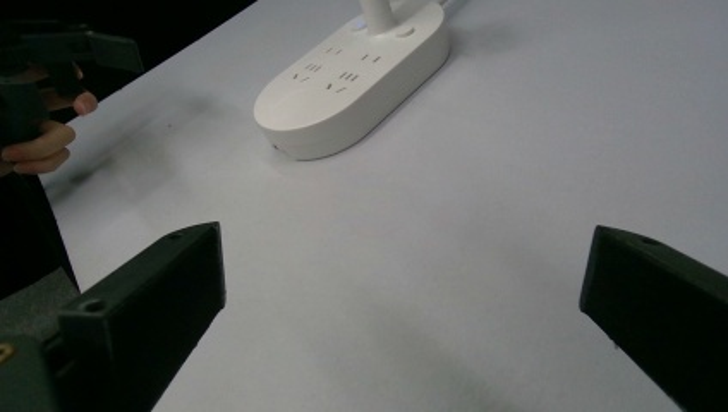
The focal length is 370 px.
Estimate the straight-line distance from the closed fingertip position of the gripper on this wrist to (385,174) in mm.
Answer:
133

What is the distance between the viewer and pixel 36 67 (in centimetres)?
29.9

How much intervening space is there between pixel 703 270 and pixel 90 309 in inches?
4.22

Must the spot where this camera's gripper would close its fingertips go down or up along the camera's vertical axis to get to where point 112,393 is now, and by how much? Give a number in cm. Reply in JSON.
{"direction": "down", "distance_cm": 2.3}

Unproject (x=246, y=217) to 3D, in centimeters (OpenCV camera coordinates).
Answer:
(-8.1, 0.8, 26.0)

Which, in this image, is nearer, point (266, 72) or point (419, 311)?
point (419, 311)

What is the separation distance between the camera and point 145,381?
65 millimetres

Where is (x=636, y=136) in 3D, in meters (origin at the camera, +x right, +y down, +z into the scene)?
(0.145, -0.037, 0.198)

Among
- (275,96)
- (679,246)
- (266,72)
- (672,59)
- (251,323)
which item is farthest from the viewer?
(266,72)

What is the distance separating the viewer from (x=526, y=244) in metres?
0.180

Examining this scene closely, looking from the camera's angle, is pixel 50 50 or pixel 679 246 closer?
pixel 679 246

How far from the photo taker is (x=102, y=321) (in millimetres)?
56

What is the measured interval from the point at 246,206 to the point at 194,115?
0.587 feet

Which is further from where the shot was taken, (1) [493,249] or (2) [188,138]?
(2) [188,138]

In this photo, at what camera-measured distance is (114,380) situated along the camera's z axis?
58mm

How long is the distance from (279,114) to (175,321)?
0.219 metres

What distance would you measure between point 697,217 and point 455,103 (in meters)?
0.151

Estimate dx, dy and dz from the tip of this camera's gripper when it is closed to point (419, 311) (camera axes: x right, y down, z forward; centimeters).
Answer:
(1.8, 4.3, 6.4)

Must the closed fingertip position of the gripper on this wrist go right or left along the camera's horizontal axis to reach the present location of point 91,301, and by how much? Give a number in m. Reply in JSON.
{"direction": "left", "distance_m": 0.053}

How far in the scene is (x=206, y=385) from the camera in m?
0.188

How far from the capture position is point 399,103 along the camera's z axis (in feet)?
0.922

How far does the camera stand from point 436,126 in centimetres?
25.5

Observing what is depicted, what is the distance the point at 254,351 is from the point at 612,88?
255mm

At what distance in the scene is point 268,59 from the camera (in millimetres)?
418

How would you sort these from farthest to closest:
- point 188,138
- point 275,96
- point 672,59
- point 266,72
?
point 266,72 → point 188,138 → point 275,96 → point 672,59

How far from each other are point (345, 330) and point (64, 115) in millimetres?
523

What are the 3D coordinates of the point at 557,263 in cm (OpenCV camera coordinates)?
(8.8, 2.6, 16.9)
